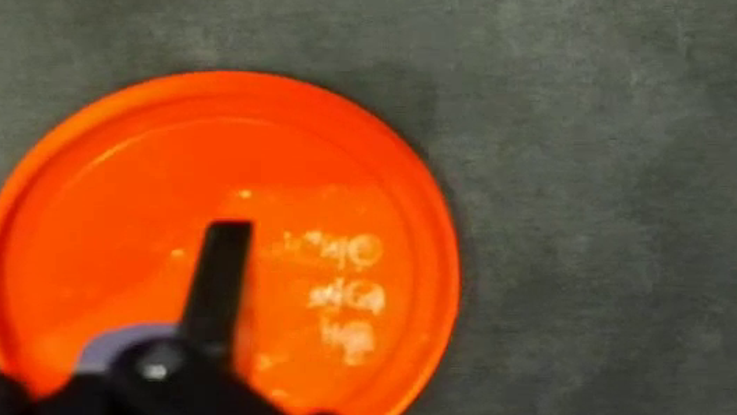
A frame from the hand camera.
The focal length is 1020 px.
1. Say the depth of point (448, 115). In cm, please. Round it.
roughly 33 cm
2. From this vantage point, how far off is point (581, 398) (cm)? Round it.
roughly 39 cm
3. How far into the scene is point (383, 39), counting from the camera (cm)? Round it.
roughly 31 cm
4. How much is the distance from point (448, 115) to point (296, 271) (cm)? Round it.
roughly 7 cm
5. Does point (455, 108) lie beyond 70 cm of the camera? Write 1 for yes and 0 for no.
0
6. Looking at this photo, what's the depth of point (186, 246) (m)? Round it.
roughly 0.34 m
